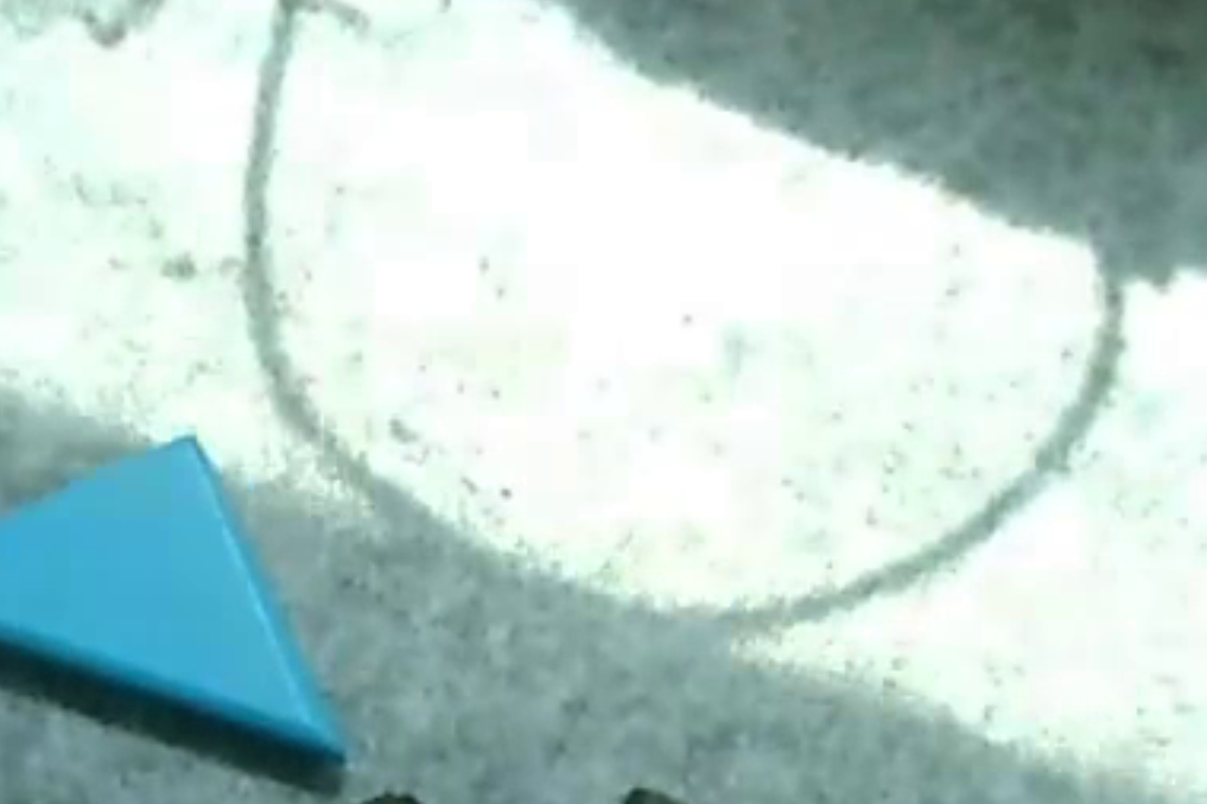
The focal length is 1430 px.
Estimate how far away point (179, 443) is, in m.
0.135
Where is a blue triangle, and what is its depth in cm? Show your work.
Position in the image: (119, 576)
Endpoints: (102, 675), (182, 440)
Size in the image = √((182 − 102)² + (675 − 440)²) = 248 px
Real size ≈ 2.3 cm
Depth = focal length × real size ÷ size in the image = 1430 × 2.3 ÷ 248 = 13.3 cm
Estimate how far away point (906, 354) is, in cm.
15.0
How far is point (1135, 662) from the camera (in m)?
0.141
